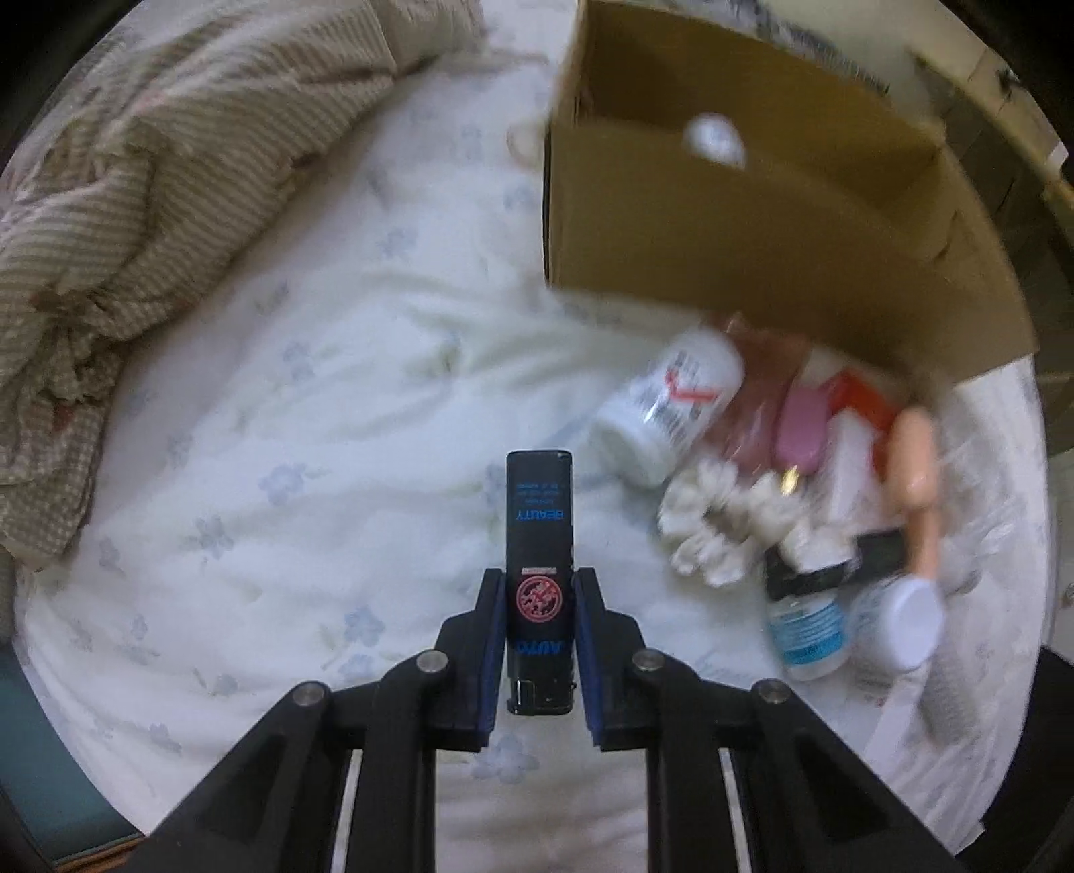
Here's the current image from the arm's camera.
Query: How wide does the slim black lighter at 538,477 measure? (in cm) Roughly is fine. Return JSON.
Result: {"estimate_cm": 2}
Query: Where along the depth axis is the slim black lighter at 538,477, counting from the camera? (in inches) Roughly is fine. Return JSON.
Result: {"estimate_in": 5}
